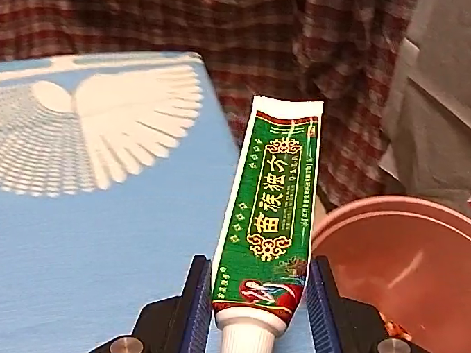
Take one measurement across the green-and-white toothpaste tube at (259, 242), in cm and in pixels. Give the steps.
Physical size ≈ 2.7 cm
Edge pixels: (220, 237), (309, 249)
Apparent size = √((309 - 220)² + (249 - 237)²) = 90 px
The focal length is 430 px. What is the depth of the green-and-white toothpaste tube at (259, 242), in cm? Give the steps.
Distance from the camera = focal length · physical size / apparent size = 430 · 2.7 / 90 = 12.9 cm
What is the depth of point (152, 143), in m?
0.36
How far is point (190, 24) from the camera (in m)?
0.66
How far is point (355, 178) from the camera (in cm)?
65.0
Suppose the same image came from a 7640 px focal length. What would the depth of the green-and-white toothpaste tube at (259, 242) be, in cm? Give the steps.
Distance from the camera = focal length · physical size / apparent size = 7640 · 2.7 / 90 = 229.2 cm
